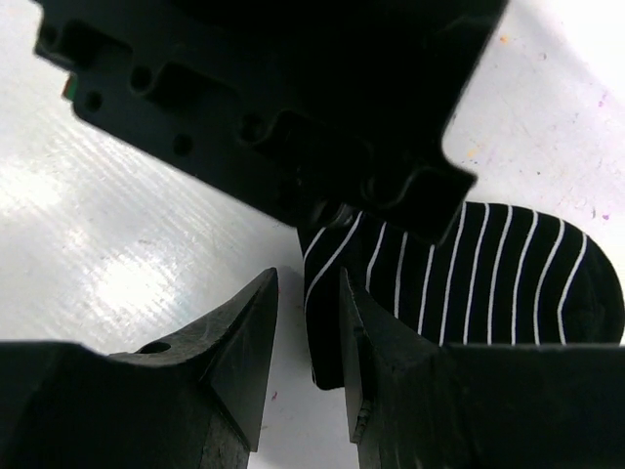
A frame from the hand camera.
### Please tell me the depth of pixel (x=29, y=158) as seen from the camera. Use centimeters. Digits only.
14.6

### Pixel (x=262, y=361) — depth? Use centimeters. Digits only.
12.2

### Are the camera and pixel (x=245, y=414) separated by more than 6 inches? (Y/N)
N.

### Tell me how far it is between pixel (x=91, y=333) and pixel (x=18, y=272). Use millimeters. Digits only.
36

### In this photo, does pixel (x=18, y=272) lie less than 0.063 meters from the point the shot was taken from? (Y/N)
N.

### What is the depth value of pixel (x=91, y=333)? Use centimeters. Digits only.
14.6

